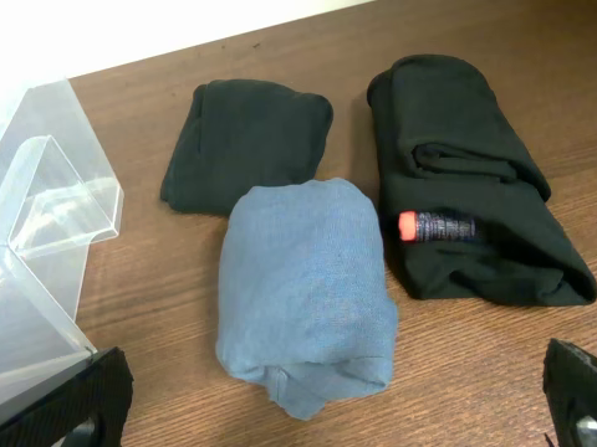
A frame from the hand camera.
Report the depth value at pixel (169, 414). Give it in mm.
225 millimetres.
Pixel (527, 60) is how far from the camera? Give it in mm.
423 millimetres.
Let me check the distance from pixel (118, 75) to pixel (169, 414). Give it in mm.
460 millimetres.
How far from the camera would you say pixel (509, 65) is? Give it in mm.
421 millimetres.
